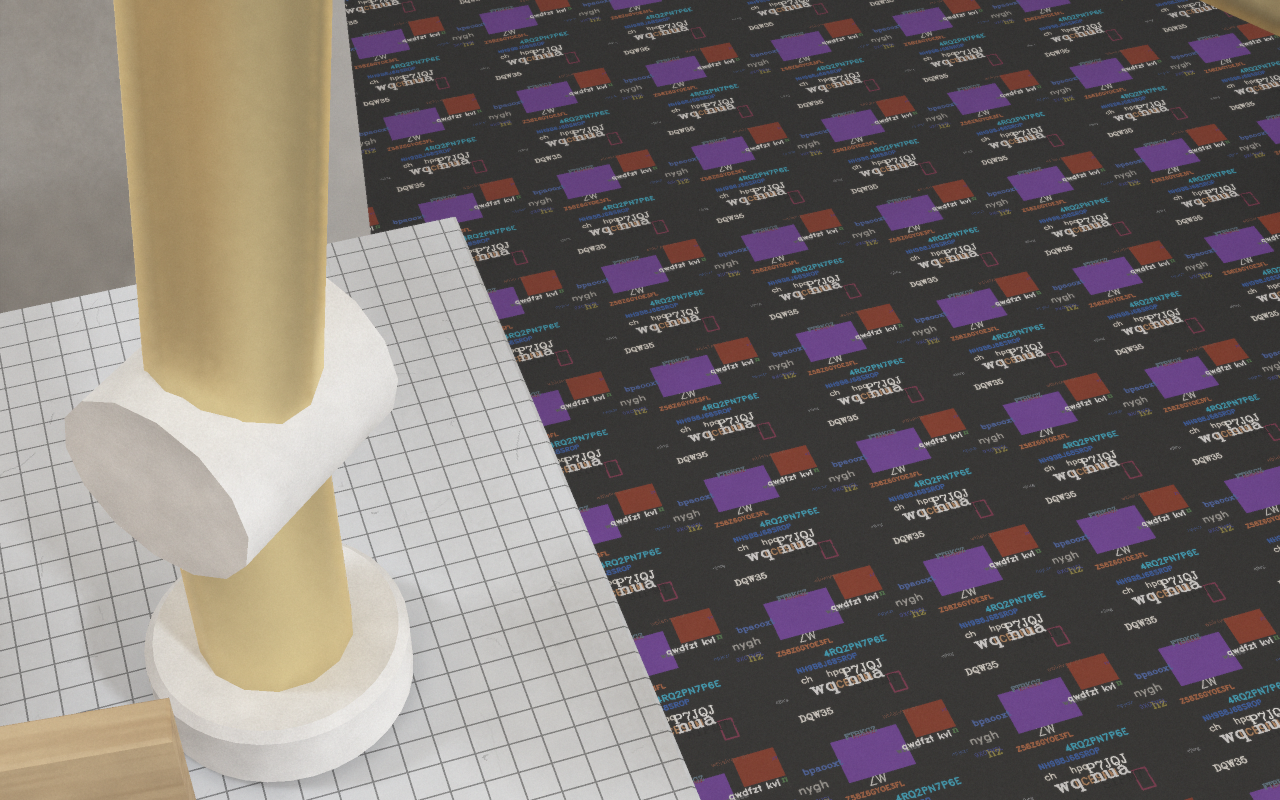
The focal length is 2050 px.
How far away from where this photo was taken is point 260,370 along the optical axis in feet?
2.300

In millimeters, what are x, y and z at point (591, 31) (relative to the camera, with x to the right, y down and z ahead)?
(-57, -435, 2415)

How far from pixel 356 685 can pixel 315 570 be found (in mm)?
65

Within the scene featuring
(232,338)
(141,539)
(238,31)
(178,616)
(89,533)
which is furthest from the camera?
(89,533)

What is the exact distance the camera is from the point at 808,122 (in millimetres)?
2301

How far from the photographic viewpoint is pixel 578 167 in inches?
88.29

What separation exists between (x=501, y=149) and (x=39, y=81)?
94.2cm

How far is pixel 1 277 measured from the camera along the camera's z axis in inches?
57.36

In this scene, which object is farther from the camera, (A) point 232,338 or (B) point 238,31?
(A) point 232,338

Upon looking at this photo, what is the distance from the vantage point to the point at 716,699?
175.6 cm

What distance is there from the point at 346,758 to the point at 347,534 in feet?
0.418

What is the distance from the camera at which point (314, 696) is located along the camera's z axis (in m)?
0.837

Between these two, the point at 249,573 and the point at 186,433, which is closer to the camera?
the point at 186,433

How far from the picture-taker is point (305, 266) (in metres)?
0.678

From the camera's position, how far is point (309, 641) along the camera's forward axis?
824mm

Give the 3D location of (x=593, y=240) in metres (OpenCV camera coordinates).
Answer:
(-0.049, -0.168, 2.160)

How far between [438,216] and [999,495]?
675 millimetres

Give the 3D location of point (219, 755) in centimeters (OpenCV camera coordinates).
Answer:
(-17.2, 14.5, 83.6)

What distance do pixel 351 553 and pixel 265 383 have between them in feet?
0.640

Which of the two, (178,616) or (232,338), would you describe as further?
(178,616)

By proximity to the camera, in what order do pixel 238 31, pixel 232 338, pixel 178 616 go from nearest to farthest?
pixel 238 31 → pixel 232 338 → pixel 178 616

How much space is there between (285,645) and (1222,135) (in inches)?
67.73

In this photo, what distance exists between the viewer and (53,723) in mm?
522
